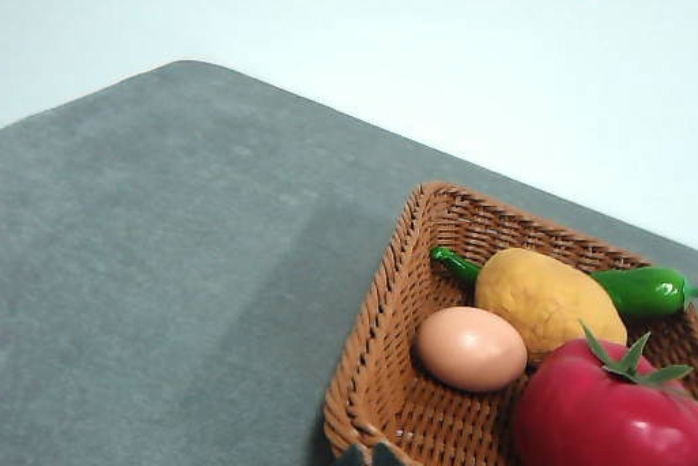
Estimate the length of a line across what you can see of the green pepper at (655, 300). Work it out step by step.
Real size ≈ 3.2 cm
Endpoints: (655, 267), (655, 318)
Size in pixels = 318 - 267 = 51 px
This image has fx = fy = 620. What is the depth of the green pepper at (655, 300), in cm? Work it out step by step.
Depth = focal length · real size / size in pixels = 620 · 3.2 / 51 = 38.9 cm
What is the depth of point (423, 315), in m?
0.378
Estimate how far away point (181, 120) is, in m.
0.535
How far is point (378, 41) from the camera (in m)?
0.652
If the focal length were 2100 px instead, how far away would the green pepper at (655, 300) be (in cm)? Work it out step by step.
Depth = focal length · real size / size in pixels = 2100 · 3.2 / 51 = 131.8 cm
